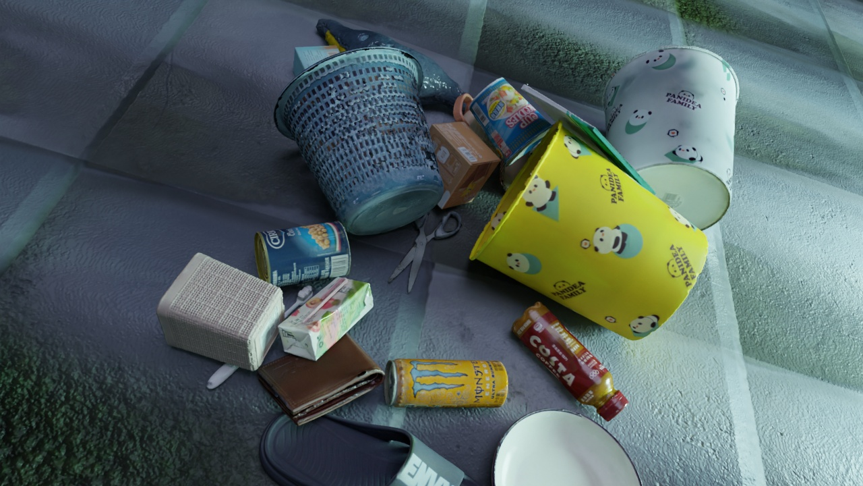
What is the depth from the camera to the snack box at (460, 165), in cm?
95.6
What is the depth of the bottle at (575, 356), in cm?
82.8
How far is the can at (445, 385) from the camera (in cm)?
76.1
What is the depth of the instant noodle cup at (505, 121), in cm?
95.2
